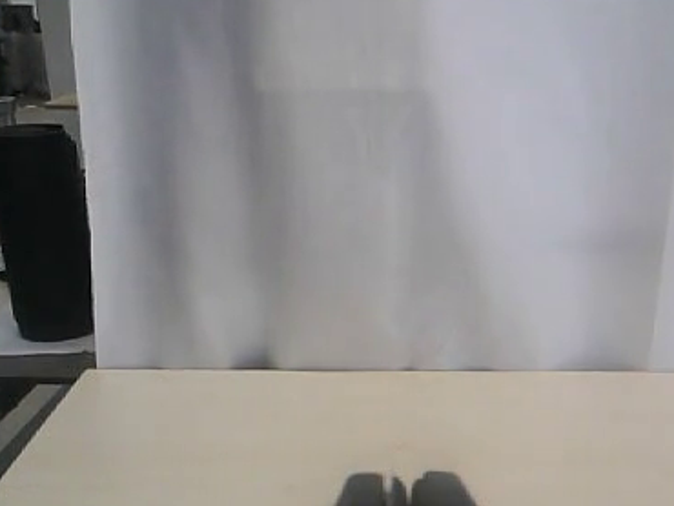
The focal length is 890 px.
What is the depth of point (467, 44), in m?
0.602
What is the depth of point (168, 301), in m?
0.672
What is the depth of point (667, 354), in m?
0.709
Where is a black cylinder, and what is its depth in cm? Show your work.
Location: (35, 172)
Edges: (28, 125), (59, 340)
Size in the image = sqrt((59 - 28)**2 + (340 - 125)**2) = 217 px
Physical size ~ 17.6 cm
Depth = focal length * physical size / size in the image = 890 * 17.6 / 217 = 72.2 cm
